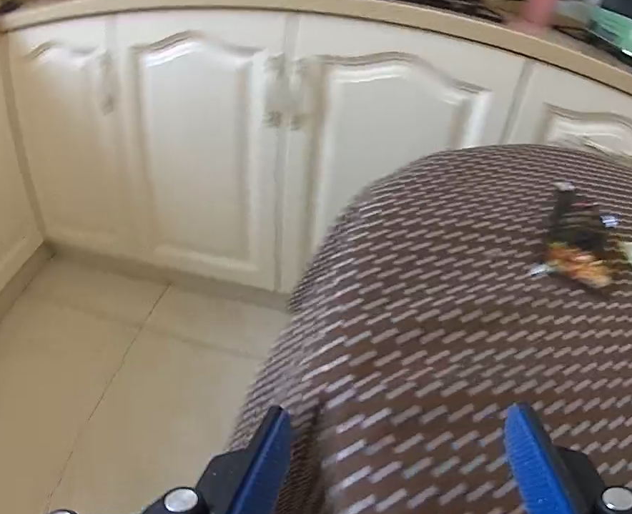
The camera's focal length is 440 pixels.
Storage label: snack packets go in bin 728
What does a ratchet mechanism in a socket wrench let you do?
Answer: It lets you keep turning a fastener in one direction by swinging the handle back and forth without removing the tool.
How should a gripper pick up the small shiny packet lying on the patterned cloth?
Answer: Pinch it gently by an edge so that whatever is inside isn't crushed.
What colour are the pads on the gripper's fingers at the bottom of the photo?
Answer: Blue
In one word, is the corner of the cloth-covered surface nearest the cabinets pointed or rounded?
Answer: Rounded
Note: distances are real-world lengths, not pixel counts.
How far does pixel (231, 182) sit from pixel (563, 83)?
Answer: Around 27.2 in.
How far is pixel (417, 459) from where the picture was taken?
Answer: Around 6.1 in.
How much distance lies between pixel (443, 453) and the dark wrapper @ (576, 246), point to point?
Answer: Around 7.6 in.
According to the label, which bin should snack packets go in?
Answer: Bin 728
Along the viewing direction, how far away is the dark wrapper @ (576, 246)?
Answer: Around 10.5 in.
